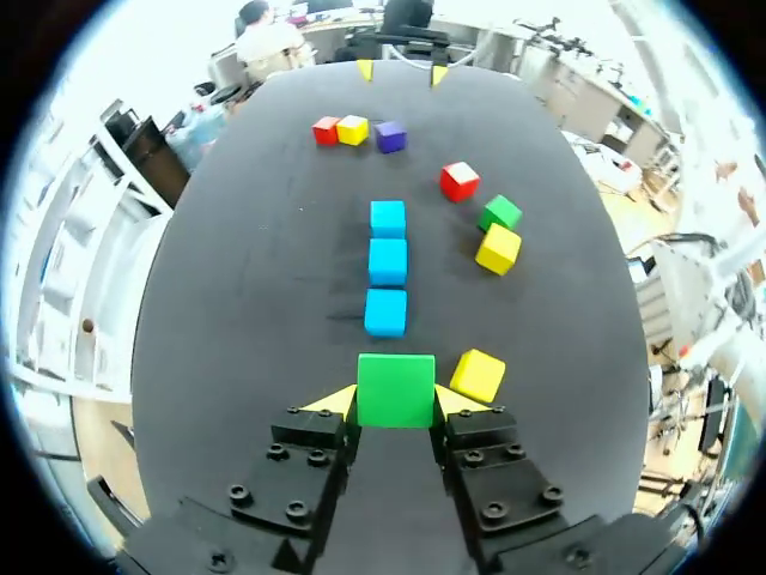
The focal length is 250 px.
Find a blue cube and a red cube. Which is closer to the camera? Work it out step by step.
Blue cube: pixel (387, 304), depth: about 19.2 cm
Red cube: pixel (459, 180), depth: about 24.0 cm
Compare the depths: 19.2 < 24.0
Closer: blue cube
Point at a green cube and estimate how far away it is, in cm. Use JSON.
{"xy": [395, 383], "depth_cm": 9.3}
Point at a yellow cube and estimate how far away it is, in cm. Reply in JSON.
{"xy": [498, 250], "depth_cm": 21.1}
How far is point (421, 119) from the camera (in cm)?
32.9
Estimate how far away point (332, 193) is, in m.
0.268
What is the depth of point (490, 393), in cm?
16.9
